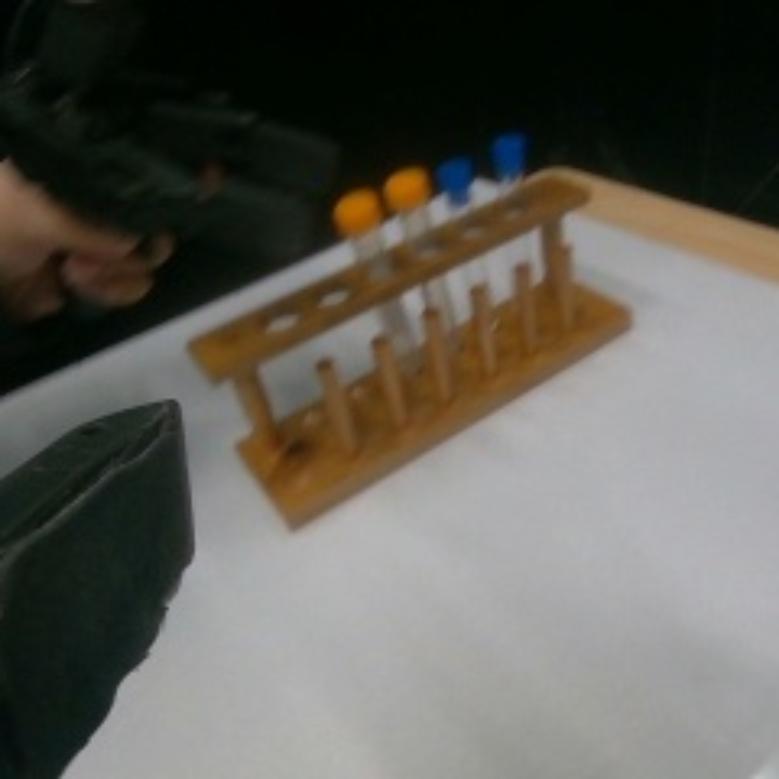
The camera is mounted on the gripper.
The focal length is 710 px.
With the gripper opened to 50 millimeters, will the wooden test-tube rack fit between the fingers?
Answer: nope
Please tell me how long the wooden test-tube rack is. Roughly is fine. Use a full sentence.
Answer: In real life, the wooden test-tube rack is about 195 millimeters long.
